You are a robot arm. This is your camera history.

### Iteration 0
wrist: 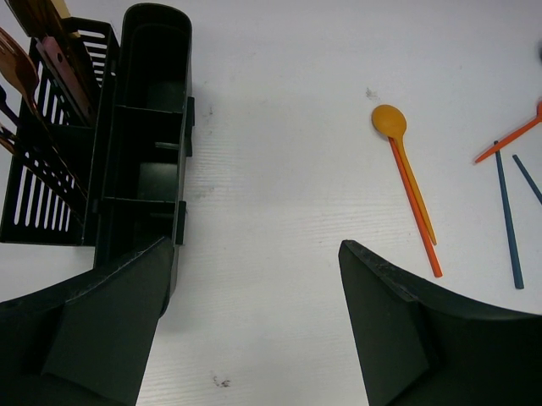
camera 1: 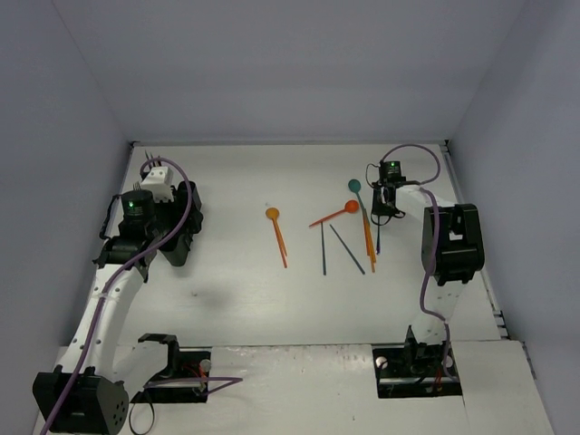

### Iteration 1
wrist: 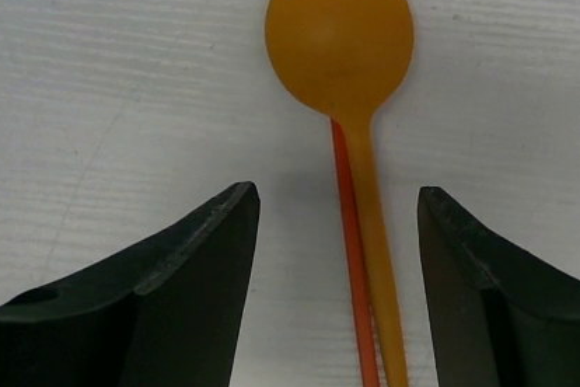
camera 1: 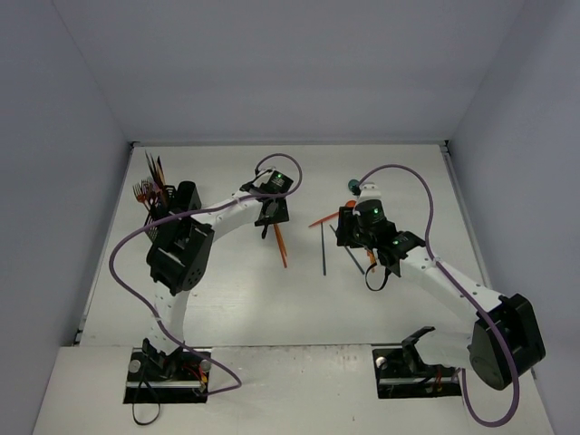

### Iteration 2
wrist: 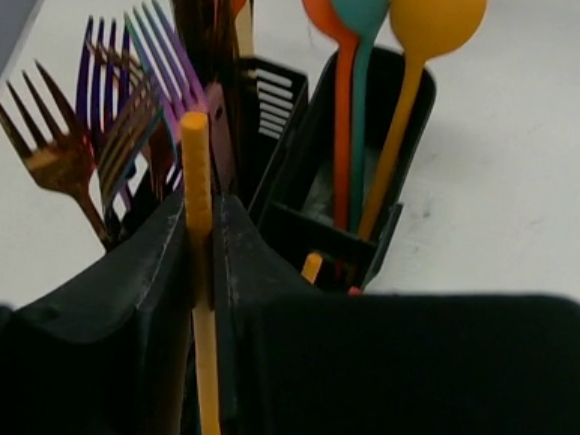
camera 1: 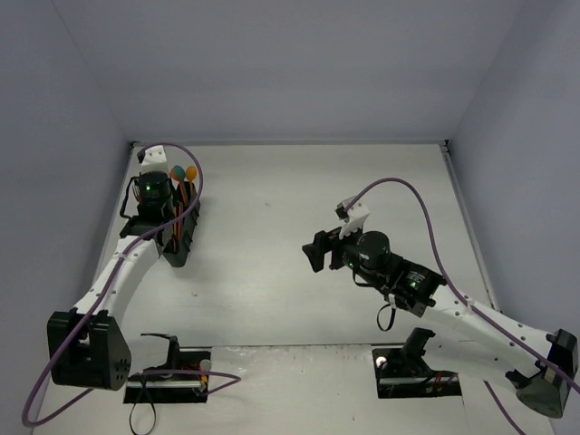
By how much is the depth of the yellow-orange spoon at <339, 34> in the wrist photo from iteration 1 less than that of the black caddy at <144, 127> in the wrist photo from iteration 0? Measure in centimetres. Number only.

12.3

